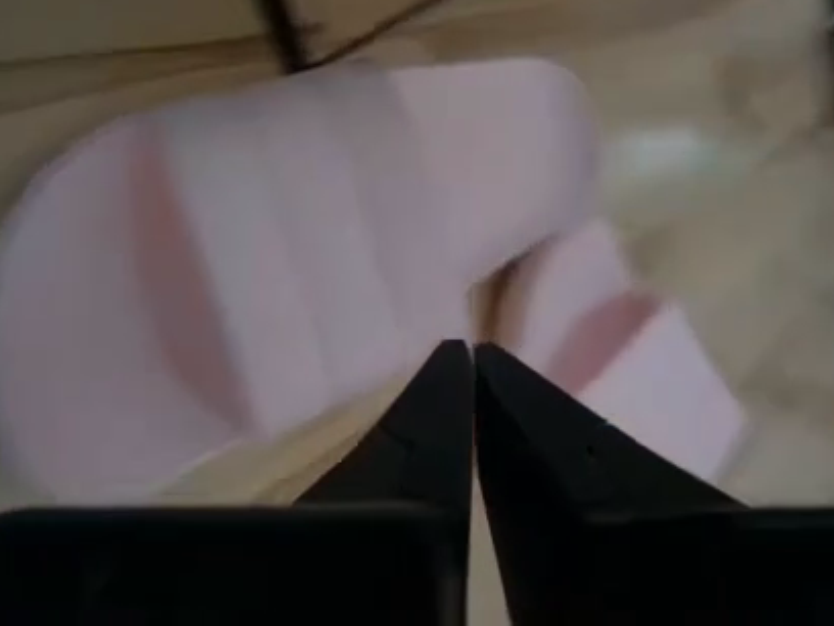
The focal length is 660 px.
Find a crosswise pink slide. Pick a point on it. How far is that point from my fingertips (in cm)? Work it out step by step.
Where the fingertips would meet: at (472, 379), depth ≈ 11.0 cm
Crosswise pink slide: at (285, 279), depth ≈ 18.2 cm
Ahead = object depth − fingertip depth = 18.2 − 11.0 = 7.2 cm
Right of the fingertips ≈ -4.5 cm
Down from the fingertips ≈ -1.5 cm
Distance = √(ahead² + right² + down²) = √(7.2² + (-4.5)² + (-1.5)²) = 8.6 cm
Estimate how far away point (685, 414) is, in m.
0.300
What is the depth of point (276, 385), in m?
0.183
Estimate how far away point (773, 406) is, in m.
0.496
